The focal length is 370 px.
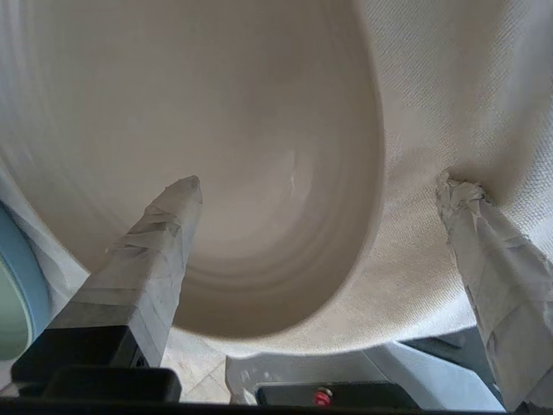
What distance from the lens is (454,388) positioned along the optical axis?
0.432 metres

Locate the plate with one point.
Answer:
(182,115)

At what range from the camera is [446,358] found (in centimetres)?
43.1

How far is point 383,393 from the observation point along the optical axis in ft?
1.579

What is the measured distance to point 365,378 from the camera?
0.483 m
